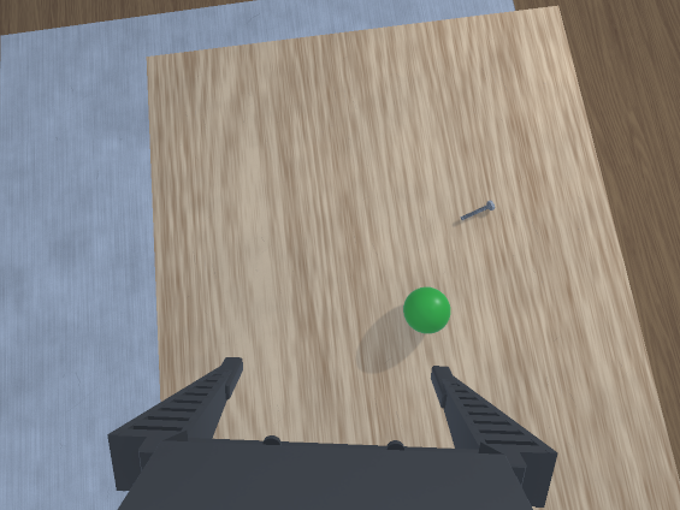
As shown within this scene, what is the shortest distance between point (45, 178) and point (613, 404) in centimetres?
56.7

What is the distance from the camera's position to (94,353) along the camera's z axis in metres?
0.341

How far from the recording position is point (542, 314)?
334 mm

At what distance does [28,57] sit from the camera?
39.6 cm

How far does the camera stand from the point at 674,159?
1.149m

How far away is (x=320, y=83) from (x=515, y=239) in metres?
0.246

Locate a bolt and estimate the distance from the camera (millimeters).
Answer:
(488, 206), 346 millimeters

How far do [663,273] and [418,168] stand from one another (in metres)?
1.154

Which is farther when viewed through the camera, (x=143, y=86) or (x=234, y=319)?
(x=143, y=86)

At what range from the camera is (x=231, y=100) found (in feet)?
1.247

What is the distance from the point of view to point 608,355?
12.82 inches

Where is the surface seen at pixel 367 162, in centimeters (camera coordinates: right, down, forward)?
(2.8, -9.0, 36.4)

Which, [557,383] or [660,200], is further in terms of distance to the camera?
[660,200]

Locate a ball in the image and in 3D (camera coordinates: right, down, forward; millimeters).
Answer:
(426, 310), at (70, 45, 299)

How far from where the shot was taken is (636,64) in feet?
3.965

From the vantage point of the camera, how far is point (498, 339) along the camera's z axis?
33.1cm

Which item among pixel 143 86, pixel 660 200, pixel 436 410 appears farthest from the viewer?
pixel 660 200

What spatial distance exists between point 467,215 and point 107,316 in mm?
345

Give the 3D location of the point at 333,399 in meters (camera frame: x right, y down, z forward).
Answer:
(-0.005, 0.128, 0.327)
